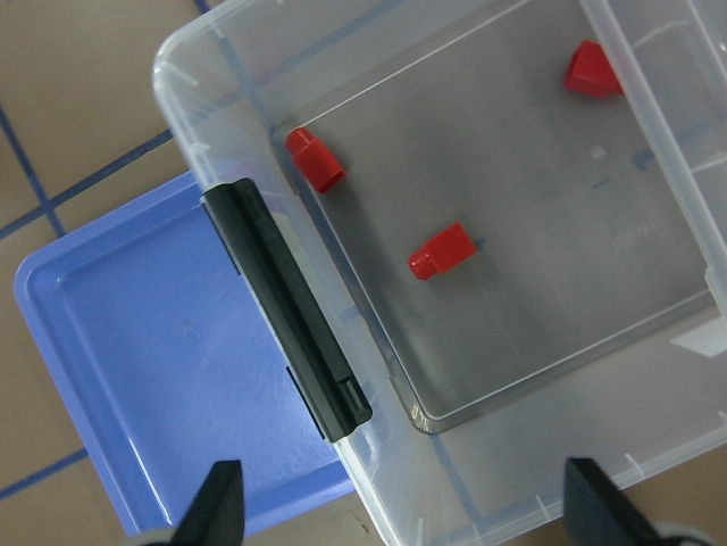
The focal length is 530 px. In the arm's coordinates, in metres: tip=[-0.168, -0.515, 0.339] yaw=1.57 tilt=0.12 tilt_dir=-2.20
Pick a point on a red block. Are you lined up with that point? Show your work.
Red block: at (450, 247)
Going straight down, the gripper lands at: (415, 323)
Offset right in the picture: about 0.031 m
Offset up in the picture: about 0.070 m
Picture right, in the arm's axes = (cos(yaw), sin(yaw)) = (cos(1.57), sin(1.57)) = (0.001, 1.000)
Picture up, in the arm's axes = (-sin(yaw), cos(yaw)) = (-1.000, 0.001)
Move = offset right * picture right + offset up * picture up = 0.031 * (0.001, 1.000) + 0.070 * (-1.000, 0.001) = (-0.070, 0.031) m
Goal = tip + move = (-0.168, -0.515) + (-0.070, 0.031) = (-0.238, -0.484) m
Distance to move = sqrt((-0.070)^2 + 0.031^2) = 0.077 m
Lined up (within 0.02 m)? 0.077 >= 0.02, so no
